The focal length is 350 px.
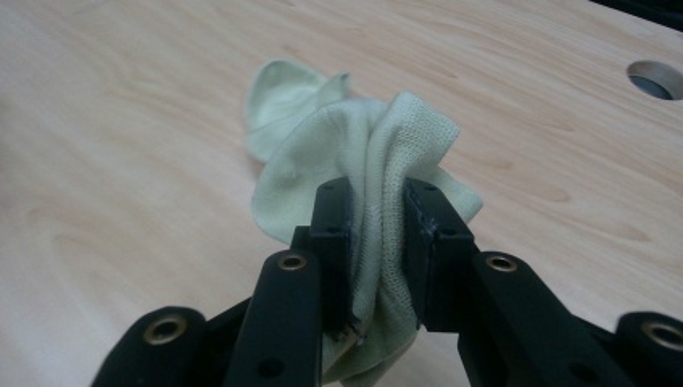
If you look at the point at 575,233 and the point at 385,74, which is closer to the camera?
the point at 575,233

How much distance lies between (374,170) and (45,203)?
239mm

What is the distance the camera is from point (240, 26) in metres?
0.324

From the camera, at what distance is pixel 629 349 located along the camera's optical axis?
0.182 feet

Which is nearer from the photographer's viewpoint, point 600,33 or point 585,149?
point 585,149

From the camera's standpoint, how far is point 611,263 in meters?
0.213

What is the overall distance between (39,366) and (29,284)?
0.049m

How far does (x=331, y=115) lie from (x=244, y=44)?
0.241m

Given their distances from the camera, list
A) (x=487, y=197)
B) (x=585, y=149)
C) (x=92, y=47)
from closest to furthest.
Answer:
(x=487, y=197), (x=585, y=149), (x=92, y=47)

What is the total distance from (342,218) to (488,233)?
170mm

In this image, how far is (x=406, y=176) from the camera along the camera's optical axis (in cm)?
10.5

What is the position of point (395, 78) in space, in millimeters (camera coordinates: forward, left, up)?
(292, -46, 97)

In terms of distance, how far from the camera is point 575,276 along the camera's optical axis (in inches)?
8.18

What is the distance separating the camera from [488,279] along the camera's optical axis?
6.6cm

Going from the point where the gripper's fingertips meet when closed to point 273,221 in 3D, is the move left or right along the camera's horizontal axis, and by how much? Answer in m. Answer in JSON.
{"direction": "left", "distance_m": 0.032}

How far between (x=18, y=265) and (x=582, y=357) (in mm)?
275

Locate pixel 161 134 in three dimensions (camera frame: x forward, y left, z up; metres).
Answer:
(0.258, 0.132, 0.044)

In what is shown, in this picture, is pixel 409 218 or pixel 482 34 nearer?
pixel 409 218

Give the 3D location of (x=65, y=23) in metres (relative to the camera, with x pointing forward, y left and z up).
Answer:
(0.323, 0.255, 0.159)

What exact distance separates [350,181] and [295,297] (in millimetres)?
49

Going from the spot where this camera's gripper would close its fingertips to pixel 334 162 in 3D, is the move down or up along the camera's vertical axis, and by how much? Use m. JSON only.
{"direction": "up", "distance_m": 0.019}

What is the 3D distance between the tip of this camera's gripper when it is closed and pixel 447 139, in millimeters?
37

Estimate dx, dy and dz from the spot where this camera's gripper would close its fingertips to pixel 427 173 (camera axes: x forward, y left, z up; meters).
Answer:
(0.002, -0.020, 0.015)

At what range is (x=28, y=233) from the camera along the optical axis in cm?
21.6

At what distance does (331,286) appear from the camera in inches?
3.06

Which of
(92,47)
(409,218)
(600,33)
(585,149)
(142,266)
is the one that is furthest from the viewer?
(600,33)

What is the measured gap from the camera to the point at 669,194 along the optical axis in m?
0.239
